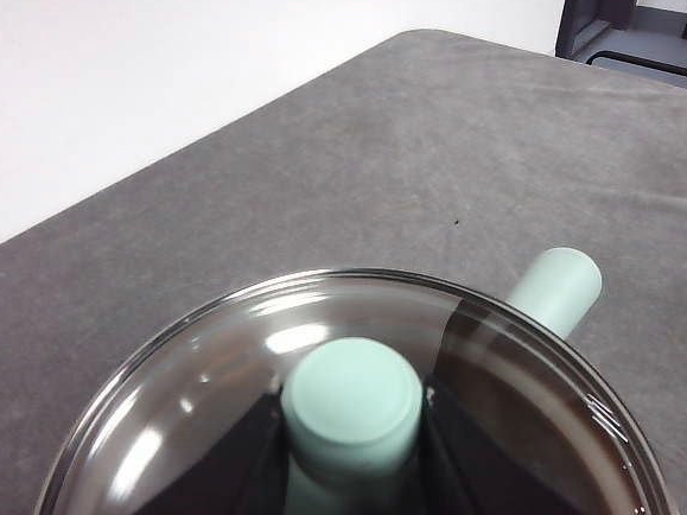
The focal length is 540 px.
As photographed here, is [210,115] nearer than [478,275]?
No

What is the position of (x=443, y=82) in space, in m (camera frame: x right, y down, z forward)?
(0.121, -0.212, 0.657)

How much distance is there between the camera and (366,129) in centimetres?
57.8

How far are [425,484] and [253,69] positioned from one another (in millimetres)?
558

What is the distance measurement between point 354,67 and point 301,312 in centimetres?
57.2

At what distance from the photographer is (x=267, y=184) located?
1.668ft

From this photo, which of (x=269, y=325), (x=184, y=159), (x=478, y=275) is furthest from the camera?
(x=184, y=159)

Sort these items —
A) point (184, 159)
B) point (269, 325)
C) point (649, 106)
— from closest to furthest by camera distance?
point (269, 325) < point (184, 159) < point (649, 106)

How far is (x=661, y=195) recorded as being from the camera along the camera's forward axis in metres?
0.477

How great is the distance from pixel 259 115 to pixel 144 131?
5.31 inches

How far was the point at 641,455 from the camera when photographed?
142mm

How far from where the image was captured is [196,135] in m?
0.570

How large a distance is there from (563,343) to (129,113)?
0.454 meters

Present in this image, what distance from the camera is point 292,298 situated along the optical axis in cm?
19.1

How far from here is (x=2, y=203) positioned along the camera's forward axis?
17.60 inches

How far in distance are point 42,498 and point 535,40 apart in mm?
1275

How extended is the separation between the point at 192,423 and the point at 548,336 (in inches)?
4.58

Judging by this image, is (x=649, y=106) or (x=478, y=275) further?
(x=649, y=106)

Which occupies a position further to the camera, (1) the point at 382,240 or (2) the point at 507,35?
(2) the point at 507,35

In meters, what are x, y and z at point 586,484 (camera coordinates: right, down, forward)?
(0.068, 0.064, 0.149)

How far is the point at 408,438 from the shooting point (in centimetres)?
10.6

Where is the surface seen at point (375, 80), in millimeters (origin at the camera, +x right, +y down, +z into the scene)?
(39, -218, 668)

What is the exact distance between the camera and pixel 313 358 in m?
0.116
